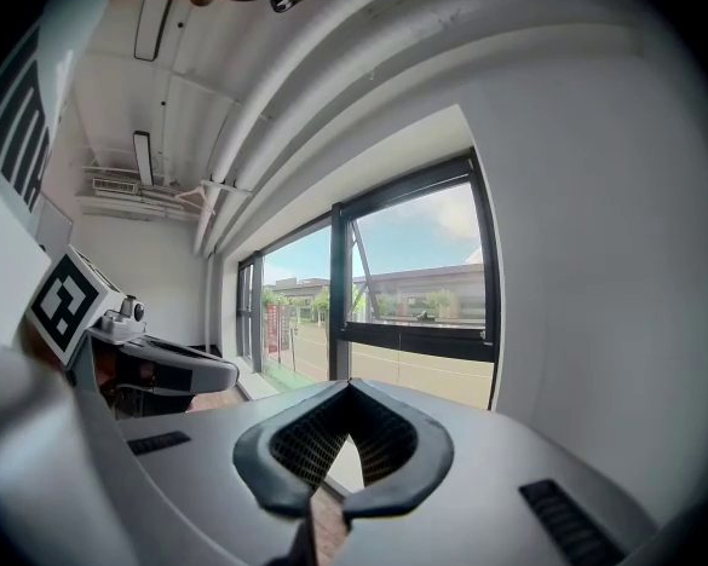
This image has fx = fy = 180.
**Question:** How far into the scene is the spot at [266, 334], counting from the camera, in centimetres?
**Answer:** About 224 cm.

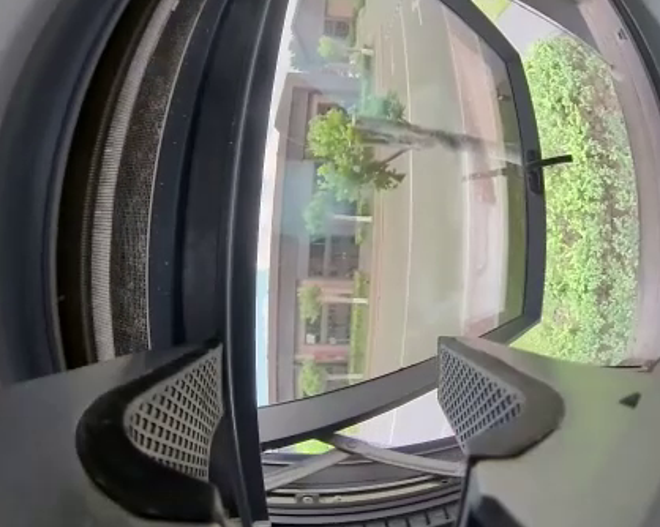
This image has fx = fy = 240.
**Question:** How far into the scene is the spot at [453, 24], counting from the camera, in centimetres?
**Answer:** About 35 cm.

